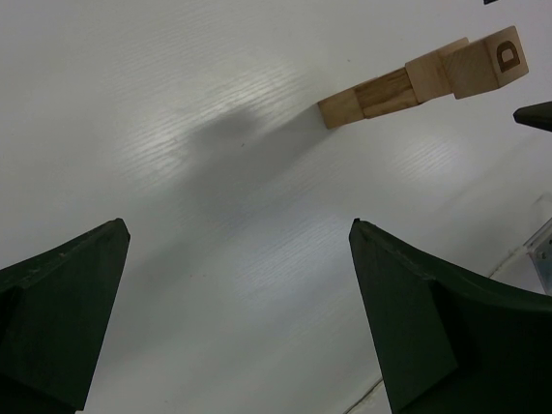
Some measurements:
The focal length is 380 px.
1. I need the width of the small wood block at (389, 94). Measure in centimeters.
The physical width of the small wood block at (389, 94) comes out to 2.8cm.
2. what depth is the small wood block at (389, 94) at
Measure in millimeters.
Looking through the camera, the small wood block at (389, 94) is about 290mm away.
